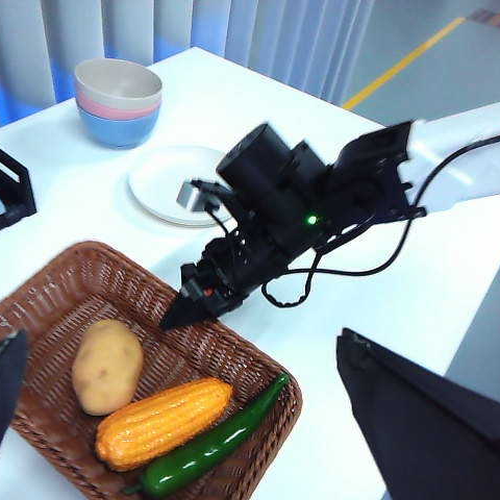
- To keep a napkin apart from the corn, which side of the photo, right or left, should it be placed on?
= right
- If a spotlight crossed the photo starting at the right edge, would it light the corn before or after lighting the centre?
= after
